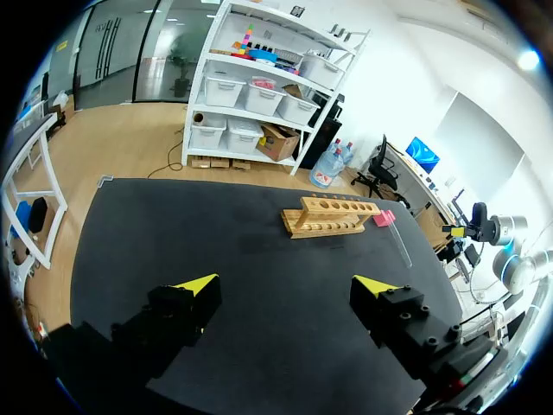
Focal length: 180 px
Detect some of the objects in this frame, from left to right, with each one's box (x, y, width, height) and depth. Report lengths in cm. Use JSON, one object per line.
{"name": "white storage shelf", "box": [188, 136, 108, 31], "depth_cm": 148.1}
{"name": "white plastic bin", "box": [190, 114, 36, 35], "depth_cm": 132.6}
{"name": "cardboard box", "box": [192, 156, 19, 12], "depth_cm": 147.7}
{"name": "white storage shelf", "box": [192, 92, 121, 41], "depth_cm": 123.4}
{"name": "white plastic bin", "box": [206, 73, 40, 34], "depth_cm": 105.8}
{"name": "white storage shelf", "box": [207, 53, 125, 42], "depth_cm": 114.3}
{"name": "cardboard box", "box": [211, 156, 19, 12], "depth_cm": 155.5}
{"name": "white plastic bin", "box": [227, 118, 37, 36], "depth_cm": 142.3}
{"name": "cardboard box", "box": [232, 159, 19, 11], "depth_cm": 166.0}
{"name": "white plastic bin", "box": [245, 83, 41, 33], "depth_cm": 123.3}
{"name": "cardboard box", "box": [257, 124, 43, 38], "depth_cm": 159.1}
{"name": "white plastic bin", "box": [277, 93, 43, 32], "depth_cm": 135.9}
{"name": "wooden test tube rack", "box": [281, 196, 99, 43], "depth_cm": 42.0}
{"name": "white plastic bin", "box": [300, 55, 45, 34], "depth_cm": 109.0}
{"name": "large water bottle", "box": [310, 148, 34, 40], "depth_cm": 183.6}
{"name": "large water bottle", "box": [342, 142, 11, 23], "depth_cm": 227.5}
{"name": "black office chair", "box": [351, 135, 47, 64], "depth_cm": 208.8}
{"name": "computer monitor", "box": [406, 137, 34, 37], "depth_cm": 223.9}

